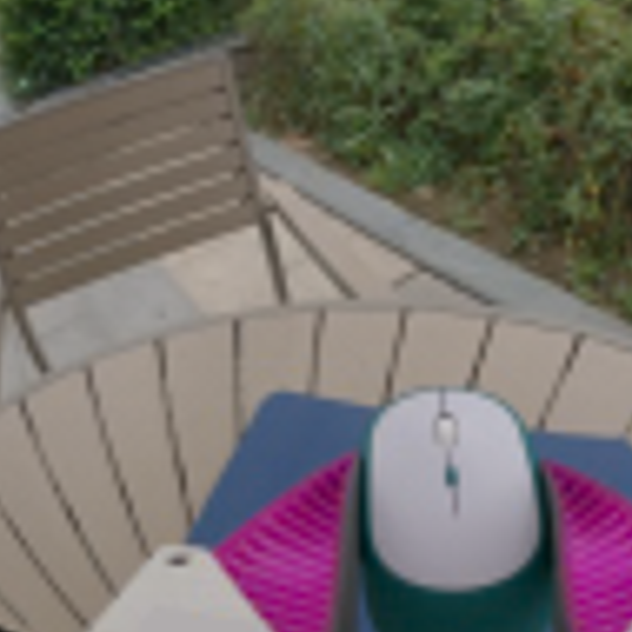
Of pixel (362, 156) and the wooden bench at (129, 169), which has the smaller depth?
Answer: wooden bench at (129, 169)
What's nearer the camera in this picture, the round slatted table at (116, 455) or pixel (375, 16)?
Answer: round slatted table at (116, 455)
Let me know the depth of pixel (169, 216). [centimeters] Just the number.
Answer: 88.5
